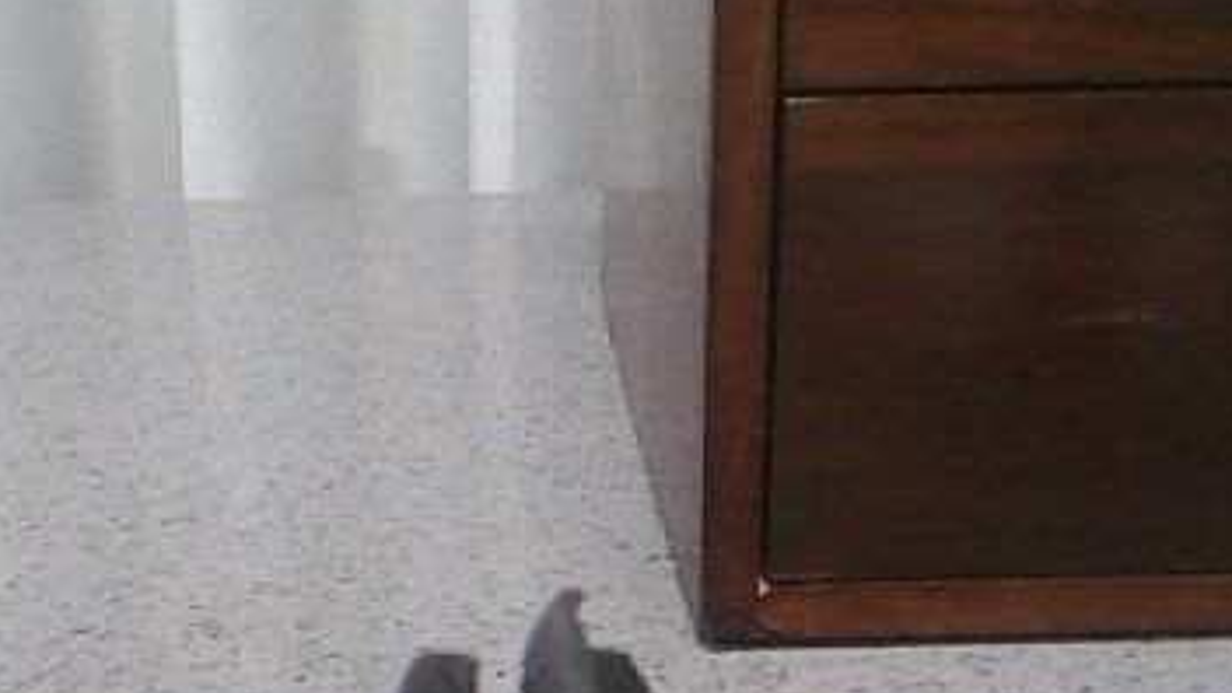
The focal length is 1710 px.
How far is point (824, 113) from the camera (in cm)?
31.8
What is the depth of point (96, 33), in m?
0.734
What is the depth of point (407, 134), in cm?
75.9
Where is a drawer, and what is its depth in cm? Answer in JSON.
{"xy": [1121, 330], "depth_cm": 33.3}
